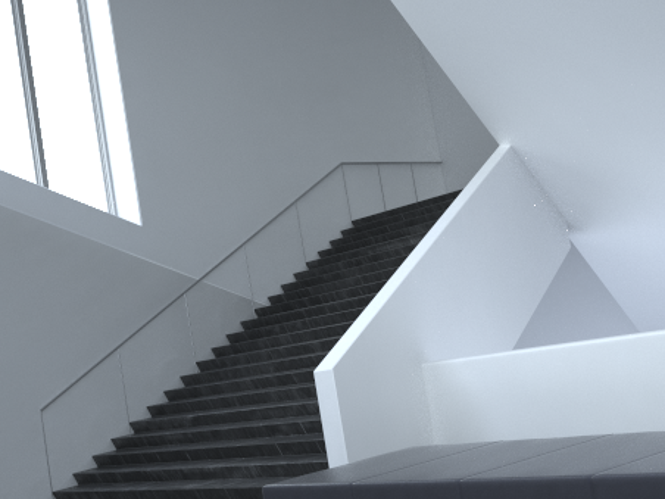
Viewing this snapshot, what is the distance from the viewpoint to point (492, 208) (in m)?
16.9

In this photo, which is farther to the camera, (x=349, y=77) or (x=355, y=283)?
(x=349, y=77)

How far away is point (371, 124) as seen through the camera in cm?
2545

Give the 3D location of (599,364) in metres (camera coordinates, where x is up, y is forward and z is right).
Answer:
(-1.09, 12.27, 2.52)

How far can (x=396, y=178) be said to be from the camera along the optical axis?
84.6 ft

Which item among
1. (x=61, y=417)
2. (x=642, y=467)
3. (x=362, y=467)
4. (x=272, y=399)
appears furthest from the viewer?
(x=61, y=417)

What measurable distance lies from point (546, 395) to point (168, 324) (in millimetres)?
8882

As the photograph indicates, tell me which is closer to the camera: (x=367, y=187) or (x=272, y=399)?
(x=272, y=399)

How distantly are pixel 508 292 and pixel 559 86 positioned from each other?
2.89 metres

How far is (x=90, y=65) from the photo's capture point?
20.9 metres

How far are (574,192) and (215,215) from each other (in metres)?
6.36

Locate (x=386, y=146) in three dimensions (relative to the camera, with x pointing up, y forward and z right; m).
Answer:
(2.03, 25.71, 1.06)

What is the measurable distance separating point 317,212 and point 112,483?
293 inches

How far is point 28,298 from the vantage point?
1858 cm

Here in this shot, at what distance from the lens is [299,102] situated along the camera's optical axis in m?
23.8

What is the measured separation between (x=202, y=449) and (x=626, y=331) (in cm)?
989

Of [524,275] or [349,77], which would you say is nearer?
[524,275]

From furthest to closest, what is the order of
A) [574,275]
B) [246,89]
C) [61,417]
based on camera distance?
[574,275], [246,89], [61,417]

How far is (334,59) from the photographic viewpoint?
24.9m

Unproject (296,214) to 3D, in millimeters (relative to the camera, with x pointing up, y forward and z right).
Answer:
(633, 23264, -625)

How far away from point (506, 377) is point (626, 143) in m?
4.20

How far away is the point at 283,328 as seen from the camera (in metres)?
20.1

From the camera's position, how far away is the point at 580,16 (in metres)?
13.9
